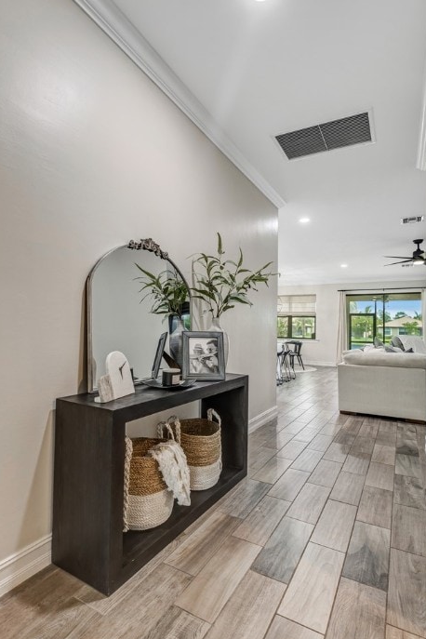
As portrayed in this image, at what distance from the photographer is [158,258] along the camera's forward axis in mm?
2235

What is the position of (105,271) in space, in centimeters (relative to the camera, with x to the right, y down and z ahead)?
(-57, -26, 185)

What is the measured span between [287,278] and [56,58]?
9263 millimetres

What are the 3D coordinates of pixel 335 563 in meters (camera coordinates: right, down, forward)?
(0.55, 1.10, 1.55)

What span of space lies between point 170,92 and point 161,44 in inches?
11.8

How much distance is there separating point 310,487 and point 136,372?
54.4 inches

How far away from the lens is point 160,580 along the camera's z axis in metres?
1.45

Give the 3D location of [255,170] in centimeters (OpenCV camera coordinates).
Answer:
(43, -152, 352)

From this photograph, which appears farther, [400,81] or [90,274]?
[400,81]

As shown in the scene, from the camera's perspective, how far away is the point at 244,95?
250cm

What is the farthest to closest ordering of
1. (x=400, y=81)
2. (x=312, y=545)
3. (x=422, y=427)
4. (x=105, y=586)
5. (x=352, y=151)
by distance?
(x=422, y=427), (x=352, y=151), (x=400, y=81), (x=312, y=545), (x=105, y=586)

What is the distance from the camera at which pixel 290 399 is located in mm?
5270

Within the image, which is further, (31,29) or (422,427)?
(422,427)

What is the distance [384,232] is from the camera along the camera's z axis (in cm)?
564

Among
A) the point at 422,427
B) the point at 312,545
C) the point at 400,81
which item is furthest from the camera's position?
the point at 422,427

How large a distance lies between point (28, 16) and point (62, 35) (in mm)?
178

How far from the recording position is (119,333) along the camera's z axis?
6.39ft

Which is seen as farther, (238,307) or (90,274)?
(238,307)

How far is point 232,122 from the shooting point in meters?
2.81

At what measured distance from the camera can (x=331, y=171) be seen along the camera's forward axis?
3576 mm

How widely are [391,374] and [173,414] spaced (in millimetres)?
2904

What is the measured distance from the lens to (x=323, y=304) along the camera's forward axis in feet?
34.4

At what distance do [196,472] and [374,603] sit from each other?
1062 millimetres
